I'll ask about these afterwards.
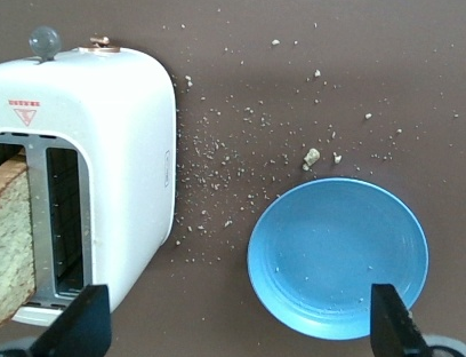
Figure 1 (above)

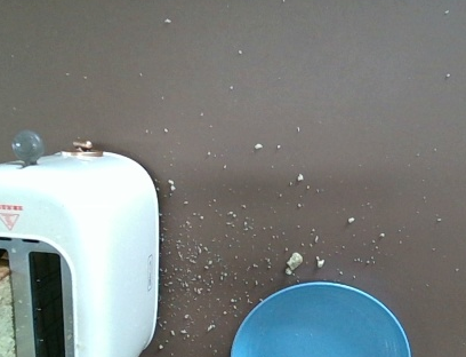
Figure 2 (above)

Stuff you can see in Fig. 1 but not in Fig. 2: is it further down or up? Down.
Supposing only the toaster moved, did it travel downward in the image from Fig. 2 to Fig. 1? No.
